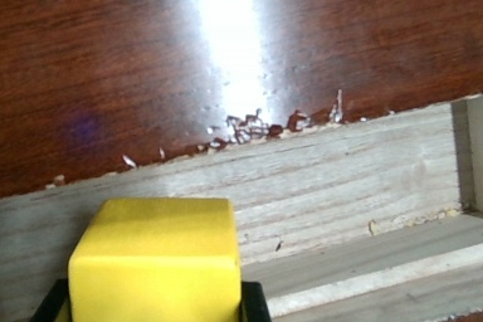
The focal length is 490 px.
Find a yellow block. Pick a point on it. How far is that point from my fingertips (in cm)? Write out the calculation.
Where the fingertips would meet: pixel (161, 308), depth ≈ 16.4 cm
Yellow block: pixel (155, 296), depth ≈ 13.9 cm
Forward = object depth - fingertip depth = 13.9 - 16.4 = -2.5 cm
Right of the fingertips ≈ 0.0 cm
Down from the fingertips ≈ -1.3 cm
Straight-line distance = √(forward² + right² + down²) = √((-2.5)² + 0.0² + (-1.3)²) = 2.8 cm
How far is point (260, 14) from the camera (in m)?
0.152
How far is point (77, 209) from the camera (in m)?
0.230
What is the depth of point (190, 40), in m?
0.149
